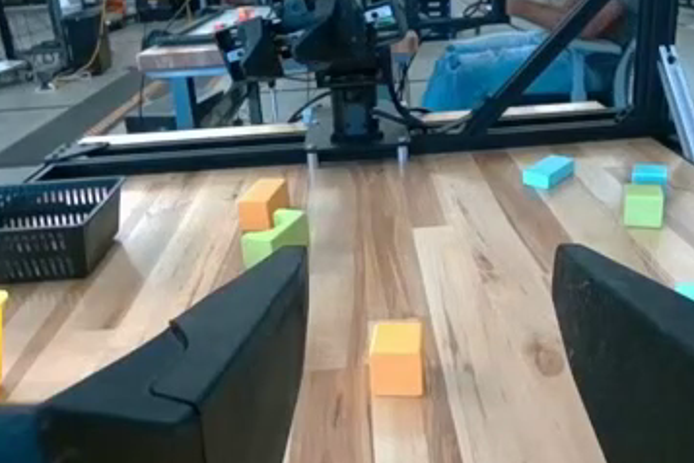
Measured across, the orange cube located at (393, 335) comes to 2.9 centimeters.
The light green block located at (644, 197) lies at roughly 54.4 centimeters from the camera.
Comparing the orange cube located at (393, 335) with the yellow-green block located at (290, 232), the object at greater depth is the yellow-green block.
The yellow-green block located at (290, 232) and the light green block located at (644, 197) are 30.6 centimeters apart.
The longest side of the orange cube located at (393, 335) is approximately 4.2 centimeters.
